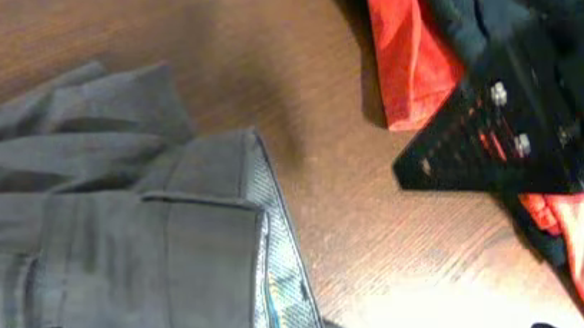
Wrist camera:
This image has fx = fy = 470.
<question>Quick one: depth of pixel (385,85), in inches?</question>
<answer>Approx. 13.9 in</answer>
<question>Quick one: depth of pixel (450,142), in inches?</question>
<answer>Approx. 7.9 in</answer>
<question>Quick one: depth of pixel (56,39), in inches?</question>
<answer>Approx. 11.0 in</answer>
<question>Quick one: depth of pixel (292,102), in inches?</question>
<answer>Approx. 12.9 in</answer>
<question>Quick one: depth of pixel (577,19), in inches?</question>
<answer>Approx. 6.2 in</answer>
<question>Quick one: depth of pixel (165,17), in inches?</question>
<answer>Approx. 12.3 in</answer>
